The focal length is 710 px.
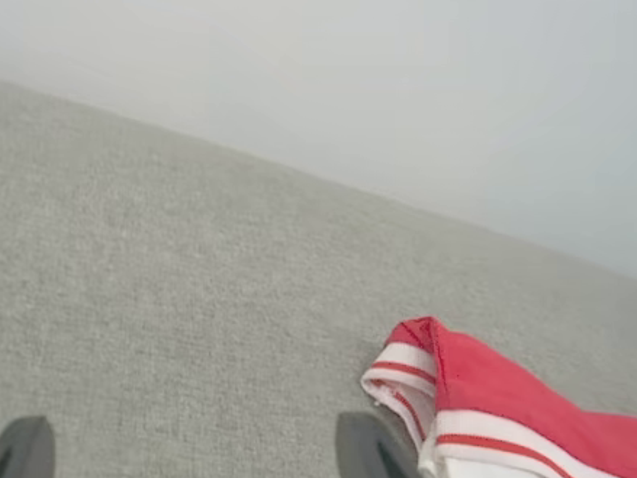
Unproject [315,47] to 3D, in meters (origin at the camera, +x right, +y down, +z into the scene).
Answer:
(-0.005, -0.150, 0.608)

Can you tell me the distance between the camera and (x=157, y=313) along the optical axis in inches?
10.31

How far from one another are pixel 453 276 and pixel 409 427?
14.7 centimetres

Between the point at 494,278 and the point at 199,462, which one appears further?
the point at 494,278

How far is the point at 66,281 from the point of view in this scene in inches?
10.11

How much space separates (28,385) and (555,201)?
0.610 m

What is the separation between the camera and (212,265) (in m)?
0.304

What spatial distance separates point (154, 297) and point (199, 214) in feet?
0.251

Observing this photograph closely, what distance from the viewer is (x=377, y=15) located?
0.605 metres

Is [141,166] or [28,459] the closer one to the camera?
[28,459]

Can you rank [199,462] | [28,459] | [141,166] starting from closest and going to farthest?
[28,459] → [199,462] → [141,166]

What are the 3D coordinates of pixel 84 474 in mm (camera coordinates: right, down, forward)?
(-67, 68, 192)

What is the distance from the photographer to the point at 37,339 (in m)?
0.227

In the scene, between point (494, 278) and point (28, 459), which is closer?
point (28, 459)

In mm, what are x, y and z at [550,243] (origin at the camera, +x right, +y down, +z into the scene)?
(227, 8, 754)

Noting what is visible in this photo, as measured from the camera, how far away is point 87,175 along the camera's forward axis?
33.0cm

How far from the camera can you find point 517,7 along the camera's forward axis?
0.623 m

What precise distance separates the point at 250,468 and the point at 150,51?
44.0 cm

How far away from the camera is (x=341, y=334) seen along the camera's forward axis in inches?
11.75

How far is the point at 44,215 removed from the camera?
0.287 m

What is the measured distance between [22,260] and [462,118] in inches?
18.91

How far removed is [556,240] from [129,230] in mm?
548

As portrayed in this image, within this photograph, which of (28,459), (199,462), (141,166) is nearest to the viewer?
(28,459)
